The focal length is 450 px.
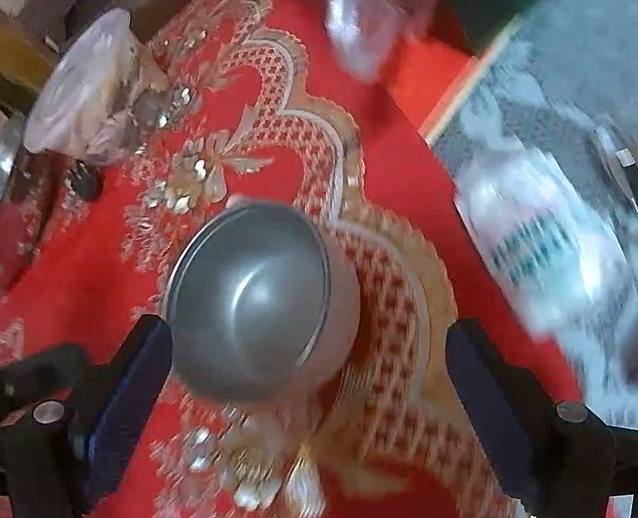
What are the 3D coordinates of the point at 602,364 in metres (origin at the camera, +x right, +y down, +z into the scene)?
(0.115, 0.046, 0.152)

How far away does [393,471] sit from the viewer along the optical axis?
184 millimetres

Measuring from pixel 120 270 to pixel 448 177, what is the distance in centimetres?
26.7

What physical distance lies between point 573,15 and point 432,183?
137 mm

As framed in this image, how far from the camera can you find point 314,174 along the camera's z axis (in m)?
0.266

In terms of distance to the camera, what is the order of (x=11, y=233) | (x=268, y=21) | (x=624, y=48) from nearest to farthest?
1. (x=624, y=48)
2. (x=268, y=21)
3. (x=11, y=233)

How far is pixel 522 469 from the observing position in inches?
2.74

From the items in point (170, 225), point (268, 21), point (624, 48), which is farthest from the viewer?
point (268, 21)

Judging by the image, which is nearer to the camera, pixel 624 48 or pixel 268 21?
pixel 624 48

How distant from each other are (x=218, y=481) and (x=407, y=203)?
0.610ft

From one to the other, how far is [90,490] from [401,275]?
173 mm

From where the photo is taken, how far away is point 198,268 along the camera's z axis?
0.230m

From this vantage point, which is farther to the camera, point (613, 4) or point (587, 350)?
point (613, 4)

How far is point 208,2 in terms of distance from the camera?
0.450 metres

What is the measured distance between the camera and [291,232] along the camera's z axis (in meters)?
0.216

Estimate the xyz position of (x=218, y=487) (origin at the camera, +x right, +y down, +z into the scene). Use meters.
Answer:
(-0.055, 0.131, 0.226)

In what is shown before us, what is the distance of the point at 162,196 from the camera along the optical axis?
13.68 inches

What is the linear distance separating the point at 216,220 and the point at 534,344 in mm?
163

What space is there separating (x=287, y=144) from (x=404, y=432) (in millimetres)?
193

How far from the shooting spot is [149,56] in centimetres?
37.9

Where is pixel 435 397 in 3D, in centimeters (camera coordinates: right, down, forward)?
(5.1, 6.2, 18.7)

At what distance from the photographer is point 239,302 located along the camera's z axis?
0.238 metres

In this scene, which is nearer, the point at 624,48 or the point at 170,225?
the point at 624,48
